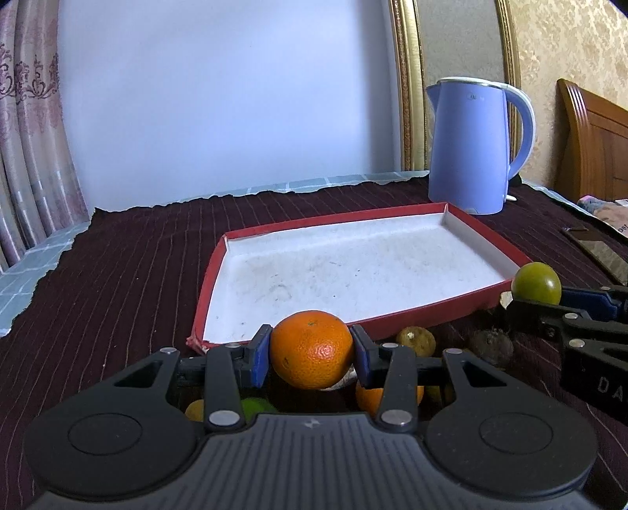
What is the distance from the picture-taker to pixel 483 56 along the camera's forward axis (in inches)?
23.20

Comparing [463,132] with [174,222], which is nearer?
[463,132]

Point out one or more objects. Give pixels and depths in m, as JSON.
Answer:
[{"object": "green fruit", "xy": [535, 283], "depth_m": 0.128}, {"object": "dark striped cloth", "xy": [117, 266], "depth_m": 0.379}, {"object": "red tray", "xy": [428, 314], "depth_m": 0.216}]

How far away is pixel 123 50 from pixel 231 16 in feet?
1.331

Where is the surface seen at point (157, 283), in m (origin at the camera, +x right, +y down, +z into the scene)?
(-0.191, 0.028, 0.329)

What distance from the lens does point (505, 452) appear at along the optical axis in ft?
0.134

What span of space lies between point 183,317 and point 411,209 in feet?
1.030

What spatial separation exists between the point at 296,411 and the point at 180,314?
0.165m

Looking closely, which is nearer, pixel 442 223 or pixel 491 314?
pixel 491 314

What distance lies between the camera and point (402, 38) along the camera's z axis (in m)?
0.587

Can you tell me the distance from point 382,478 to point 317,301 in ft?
0.780

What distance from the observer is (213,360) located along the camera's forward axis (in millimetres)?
90

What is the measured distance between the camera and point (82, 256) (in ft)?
1.400

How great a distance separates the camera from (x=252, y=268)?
1.113 ft

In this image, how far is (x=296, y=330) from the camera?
127 mm

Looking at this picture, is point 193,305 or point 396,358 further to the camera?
point 193,305

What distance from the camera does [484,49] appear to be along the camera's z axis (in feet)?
1.895

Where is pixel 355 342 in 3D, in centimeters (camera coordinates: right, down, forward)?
(1.9, 3.6, 12.5)
